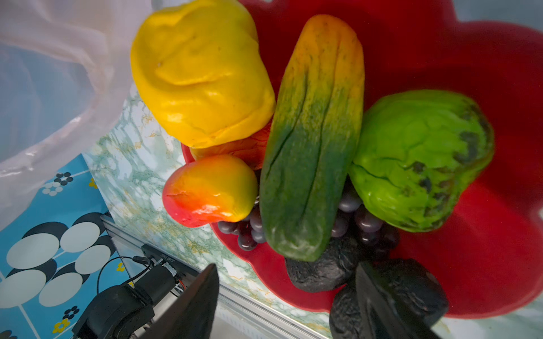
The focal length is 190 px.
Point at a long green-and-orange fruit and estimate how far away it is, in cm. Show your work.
Position in the image: (317, 118)
Endpoints: (271, 128), (356, 147)
Apparent span = sqrt((356 - 271)**2 + (147 - 128)**2) = 87 px
Real span ~ 4.3 cm
Depth = focal length * real span / apparent span = 190 * 4.3 / 87 = 9.4 cm
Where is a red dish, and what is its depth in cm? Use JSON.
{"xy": [481, 254], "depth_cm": 11.5}
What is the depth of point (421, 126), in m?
0.08
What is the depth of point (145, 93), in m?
0.09
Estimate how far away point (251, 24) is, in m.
0.09
